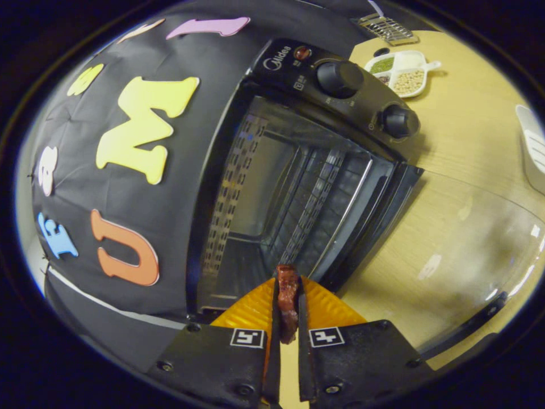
farthest of the open toaster oven seen at (296, 187) and the surface at (150, 200):
The surface at (150, 200)
the surface at (380, 291) depth:
15.8 centimetres
the surface at (422, 227) depth:
14.0 centimetres
